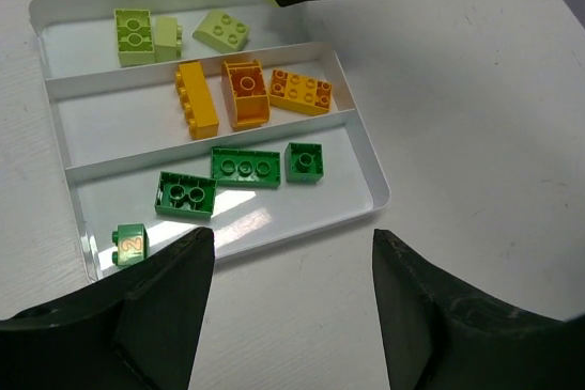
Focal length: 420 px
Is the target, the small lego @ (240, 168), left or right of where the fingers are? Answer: Left
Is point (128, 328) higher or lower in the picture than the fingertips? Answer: Lower
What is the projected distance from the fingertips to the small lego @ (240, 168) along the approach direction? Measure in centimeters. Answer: 17.6 cm
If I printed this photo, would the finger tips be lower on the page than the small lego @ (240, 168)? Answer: Yes
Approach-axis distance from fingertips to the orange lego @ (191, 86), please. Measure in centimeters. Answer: 22.6 cm
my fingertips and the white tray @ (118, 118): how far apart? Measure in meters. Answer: 0.293 m
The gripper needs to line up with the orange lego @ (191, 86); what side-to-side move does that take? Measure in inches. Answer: Left: 3.9 in
